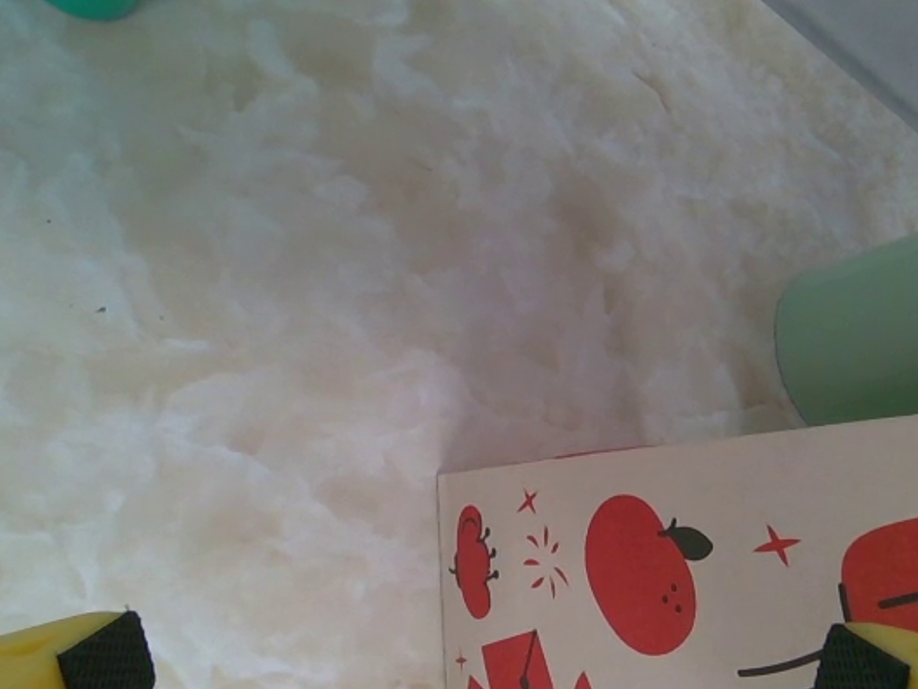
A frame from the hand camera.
[request] When adding a border on one side to centre the bag near column 717, row 623, which side gets the border, left or right?
[reply] right
[request] If the image were rotated by four quarter turns, would the bag near column 717, row 623 sit on the right or left?
[reply] right
